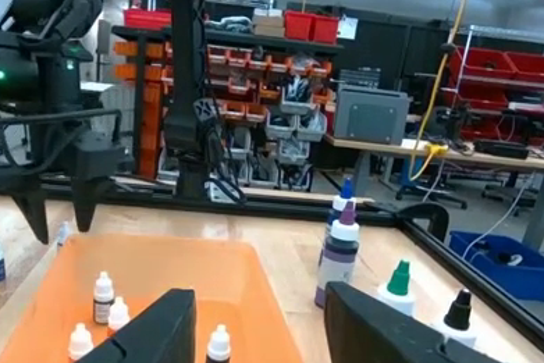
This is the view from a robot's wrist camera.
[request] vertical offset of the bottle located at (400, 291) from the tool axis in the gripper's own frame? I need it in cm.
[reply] down 10.7 cm
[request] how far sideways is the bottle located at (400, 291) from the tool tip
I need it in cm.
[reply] right 12.1 cm
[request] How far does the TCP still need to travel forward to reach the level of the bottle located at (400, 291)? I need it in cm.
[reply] around 19.2 cm
